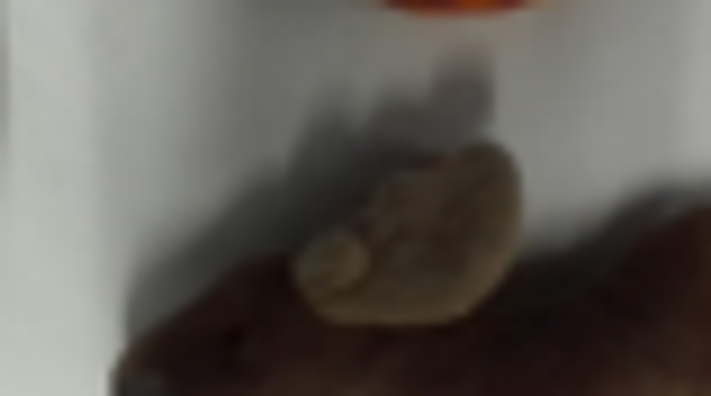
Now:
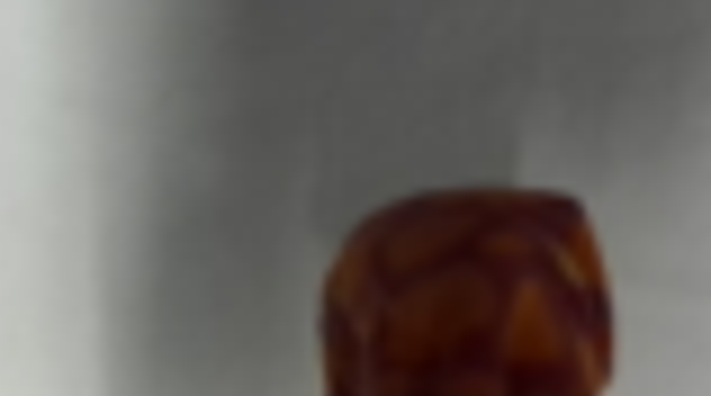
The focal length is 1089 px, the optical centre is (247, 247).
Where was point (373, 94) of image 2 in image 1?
out of view
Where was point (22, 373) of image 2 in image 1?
out of view
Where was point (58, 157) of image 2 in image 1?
out of view
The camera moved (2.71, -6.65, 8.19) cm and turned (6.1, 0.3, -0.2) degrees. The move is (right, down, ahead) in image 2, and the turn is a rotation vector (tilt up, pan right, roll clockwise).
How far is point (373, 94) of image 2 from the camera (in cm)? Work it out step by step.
In image 1: out of view, so can't triangulate
Estimated depth: about 22.4 cm
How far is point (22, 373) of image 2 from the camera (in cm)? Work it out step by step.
In image 1: out of view, so can't triangulate
Estimated depth: about 23.4 cm
